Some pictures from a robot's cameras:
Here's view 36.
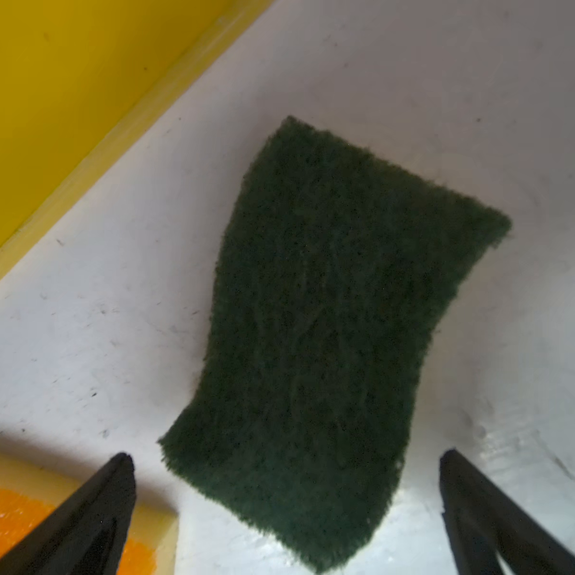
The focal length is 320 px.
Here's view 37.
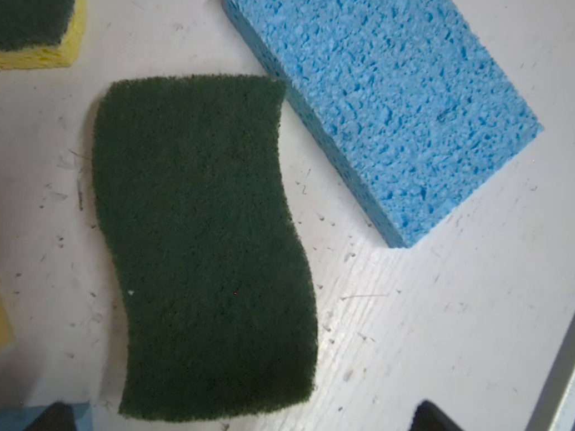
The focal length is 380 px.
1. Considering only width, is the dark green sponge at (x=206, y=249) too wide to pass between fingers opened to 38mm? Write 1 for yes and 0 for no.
1
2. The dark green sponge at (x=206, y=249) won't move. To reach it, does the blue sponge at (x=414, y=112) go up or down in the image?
down
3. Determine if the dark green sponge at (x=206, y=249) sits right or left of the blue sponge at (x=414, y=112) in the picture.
left
